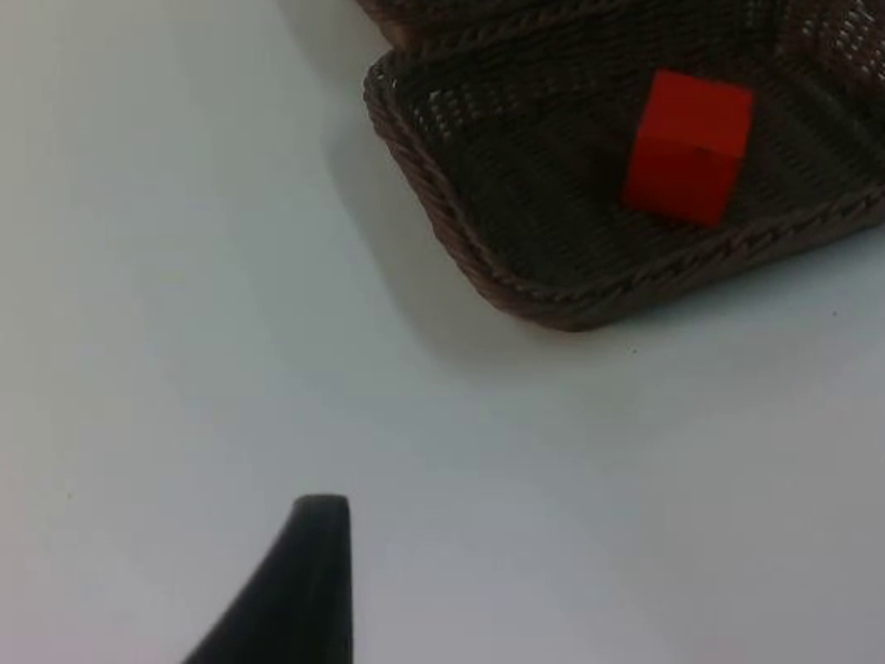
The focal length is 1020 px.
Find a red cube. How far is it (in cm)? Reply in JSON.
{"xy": [687, 147], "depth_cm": 48.0}
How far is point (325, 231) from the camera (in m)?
0.541
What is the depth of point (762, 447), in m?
0.445
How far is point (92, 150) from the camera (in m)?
0.591
